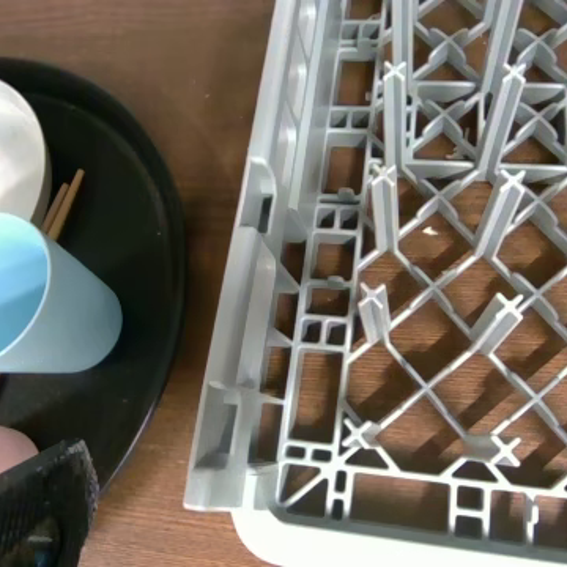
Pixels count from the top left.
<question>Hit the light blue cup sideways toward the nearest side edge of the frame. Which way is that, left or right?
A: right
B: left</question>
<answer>B</answer>
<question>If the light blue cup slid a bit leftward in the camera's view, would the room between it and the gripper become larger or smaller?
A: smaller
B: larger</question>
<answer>B</answer>
